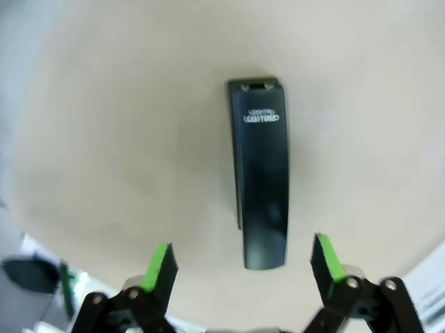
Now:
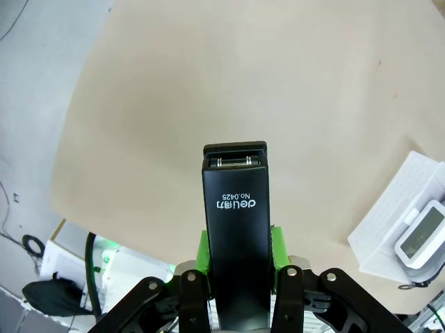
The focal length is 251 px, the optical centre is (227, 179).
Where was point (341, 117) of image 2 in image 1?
[423, 169]
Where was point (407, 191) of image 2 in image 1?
out of view
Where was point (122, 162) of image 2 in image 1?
[95, 188]
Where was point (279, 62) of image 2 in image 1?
[367, 71]
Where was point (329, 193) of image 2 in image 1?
[375, 259]
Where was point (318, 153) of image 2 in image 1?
[382, 212]
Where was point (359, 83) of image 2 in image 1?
out of view
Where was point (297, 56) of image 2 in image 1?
[394, 69]
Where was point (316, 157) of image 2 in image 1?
[378, 217]
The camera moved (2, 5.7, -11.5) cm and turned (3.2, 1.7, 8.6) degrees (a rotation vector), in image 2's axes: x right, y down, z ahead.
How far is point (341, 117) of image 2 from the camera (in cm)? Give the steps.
Match in image 1: (423, 169)
Lens distortion: too large to triangulate
Estimated depth ≈ 30.3 cm
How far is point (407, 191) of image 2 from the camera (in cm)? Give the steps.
Match in image 1: out of view, so can't triangulate
Estimated depth ≈ 31.6 cm
